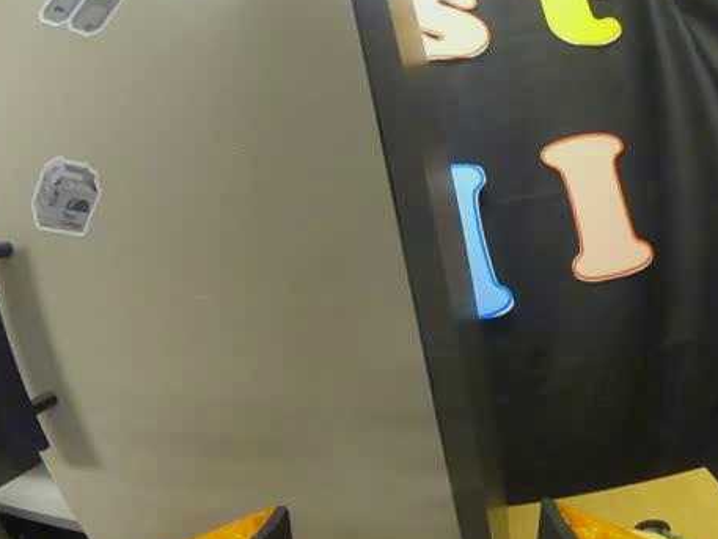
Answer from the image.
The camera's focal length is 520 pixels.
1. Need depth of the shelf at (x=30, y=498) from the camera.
36.9cm
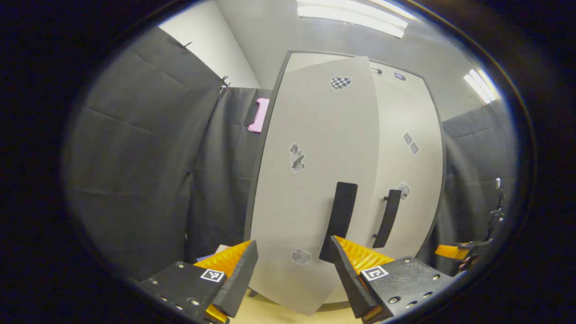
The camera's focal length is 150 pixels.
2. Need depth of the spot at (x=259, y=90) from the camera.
115.7cm
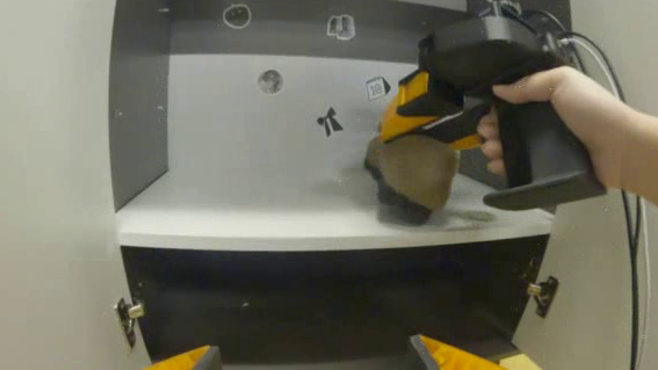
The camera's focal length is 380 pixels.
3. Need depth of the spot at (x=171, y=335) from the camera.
41.7cm
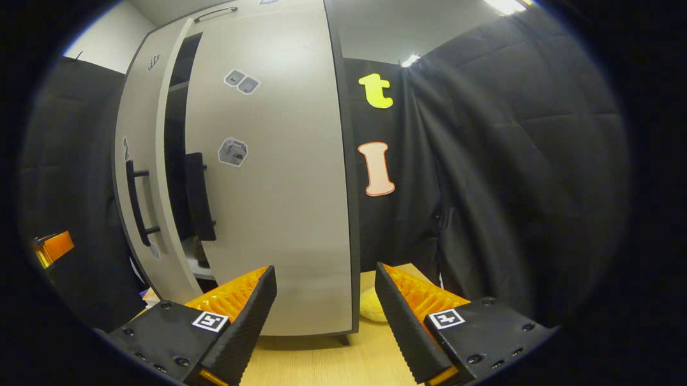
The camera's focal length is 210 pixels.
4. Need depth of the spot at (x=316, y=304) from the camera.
34.0cm
